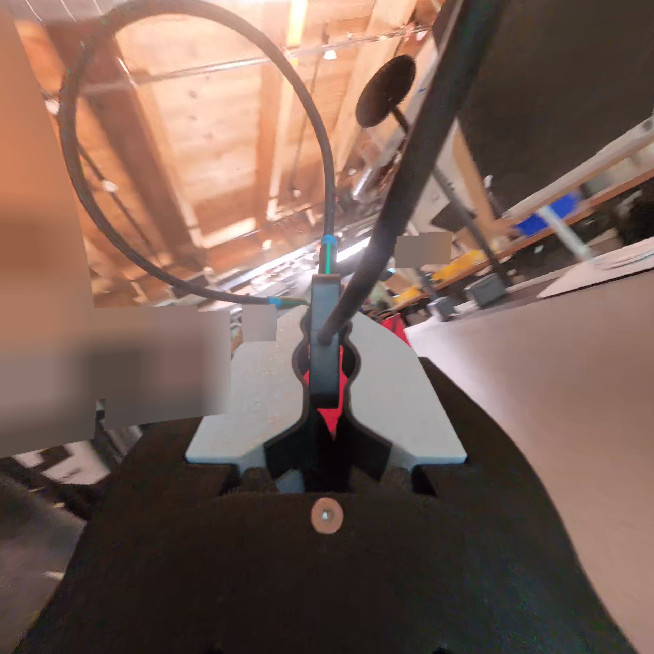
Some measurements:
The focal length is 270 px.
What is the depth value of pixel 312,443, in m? 0.100 metres
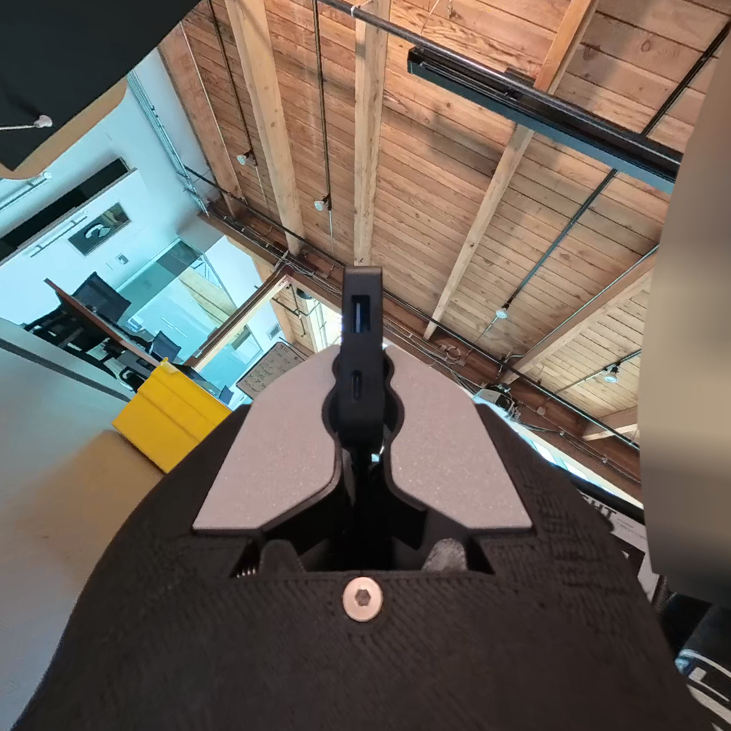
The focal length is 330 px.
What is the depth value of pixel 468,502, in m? 0.067 metres
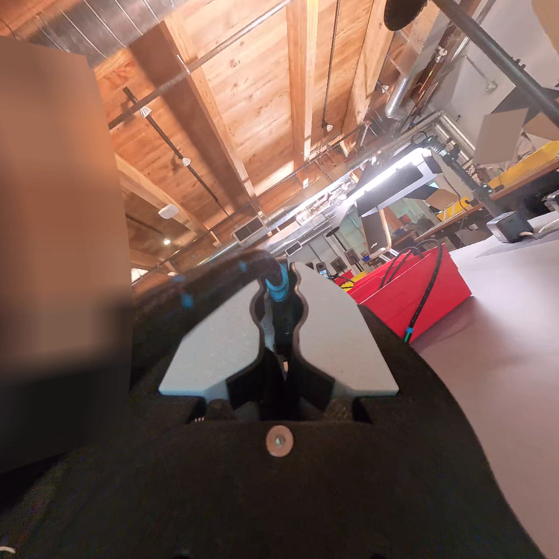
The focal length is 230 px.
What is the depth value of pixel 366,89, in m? 3.794 metres
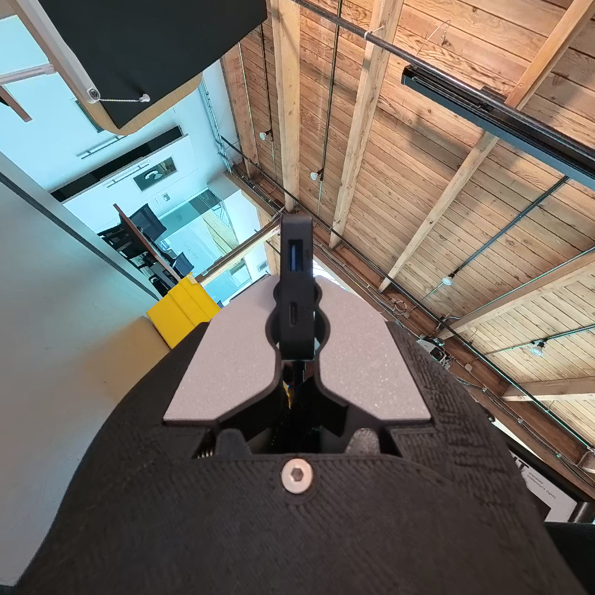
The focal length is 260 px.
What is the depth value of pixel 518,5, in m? 1.654 metres
